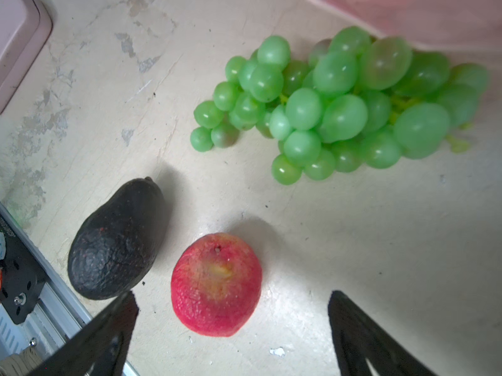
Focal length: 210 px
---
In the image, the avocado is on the left.
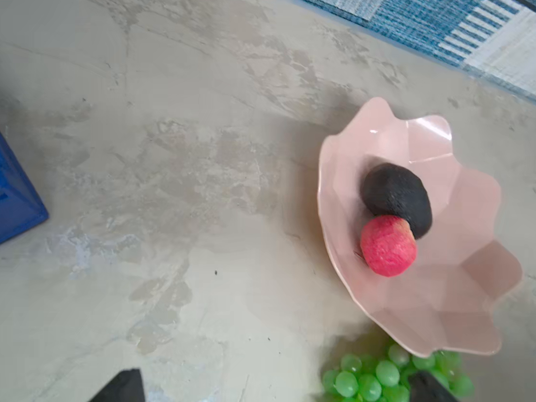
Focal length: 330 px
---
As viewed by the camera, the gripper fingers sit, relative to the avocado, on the left.
